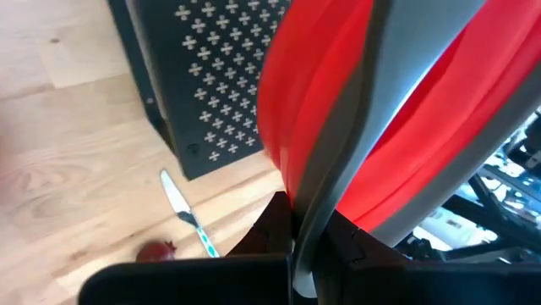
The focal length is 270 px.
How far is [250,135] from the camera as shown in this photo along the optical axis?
8.68 inches

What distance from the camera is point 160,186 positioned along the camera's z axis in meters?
0.342

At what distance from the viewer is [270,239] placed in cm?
6.8

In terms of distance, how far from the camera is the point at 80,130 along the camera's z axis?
267 millimetres

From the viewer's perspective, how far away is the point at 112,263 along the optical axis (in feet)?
1.124

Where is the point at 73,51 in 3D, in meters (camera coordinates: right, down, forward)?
(-0.177, -0.093, 0.241)

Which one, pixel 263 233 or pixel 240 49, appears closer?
pixel 263 233

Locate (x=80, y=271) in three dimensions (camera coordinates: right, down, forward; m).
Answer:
(-0.229, 0.138, 0.323)

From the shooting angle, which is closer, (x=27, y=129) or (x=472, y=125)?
(x=472, y=125)

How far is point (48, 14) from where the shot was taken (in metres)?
0.223

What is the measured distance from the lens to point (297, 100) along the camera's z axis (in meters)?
0.094

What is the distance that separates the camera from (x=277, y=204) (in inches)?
3.73

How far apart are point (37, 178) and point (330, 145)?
0.308 m

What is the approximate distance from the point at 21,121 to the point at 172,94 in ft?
0.565

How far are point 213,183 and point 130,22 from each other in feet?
0.716

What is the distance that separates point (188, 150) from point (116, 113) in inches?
5.54

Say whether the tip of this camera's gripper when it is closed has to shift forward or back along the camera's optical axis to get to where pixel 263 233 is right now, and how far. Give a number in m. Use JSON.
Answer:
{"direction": "back", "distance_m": 0.038}

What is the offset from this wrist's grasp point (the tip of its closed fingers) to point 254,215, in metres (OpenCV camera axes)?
(-0.042, 0.084, 0.360)

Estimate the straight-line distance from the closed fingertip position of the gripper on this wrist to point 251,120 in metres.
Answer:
0.119

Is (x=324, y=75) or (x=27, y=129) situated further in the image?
(x=27, y=129)

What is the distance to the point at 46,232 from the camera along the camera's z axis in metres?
0.284

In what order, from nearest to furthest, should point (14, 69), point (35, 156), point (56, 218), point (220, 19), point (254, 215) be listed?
point (220, 19) < point (14, 69) < point (35, 156) < point (56, 218) < point (254, 215)

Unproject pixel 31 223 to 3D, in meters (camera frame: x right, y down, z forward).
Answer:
(-0.243, 0.068, 0.273)

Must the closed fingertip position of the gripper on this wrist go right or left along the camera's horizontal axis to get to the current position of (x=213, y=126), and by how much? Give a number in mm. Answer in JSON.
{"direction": "left", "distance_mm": 53}

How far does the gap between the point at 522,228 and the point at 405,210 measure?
573 millimetres

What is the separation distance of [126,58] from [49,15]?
6.2 centimetres

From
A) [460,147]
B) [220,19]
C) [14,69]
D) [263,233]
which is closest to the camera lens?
[263,233]
